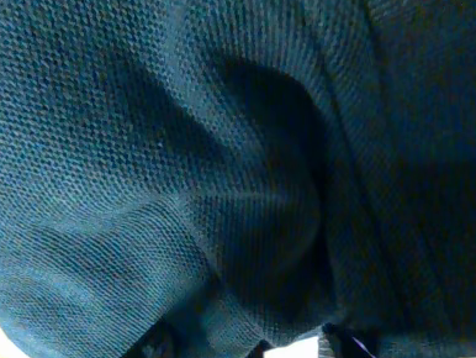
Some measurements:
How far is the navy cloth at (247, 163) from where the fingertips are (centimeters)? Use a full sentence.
The separation between the fingertips and the navy cloth measures 4.6cm.
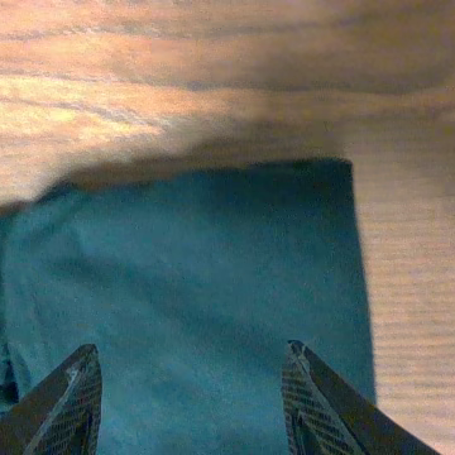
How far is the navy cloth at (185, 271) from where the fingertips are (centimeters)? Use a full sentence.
The separation between the fingertips and the navy cloth measures 11.4cm.
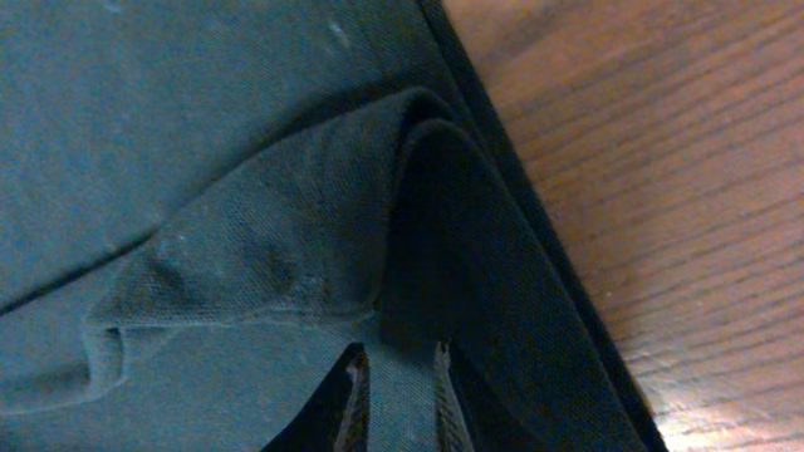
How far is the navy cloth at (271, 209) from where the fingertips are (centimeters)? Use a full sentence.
The separation between the fingertips and the navy cloth measures 4.9cm.
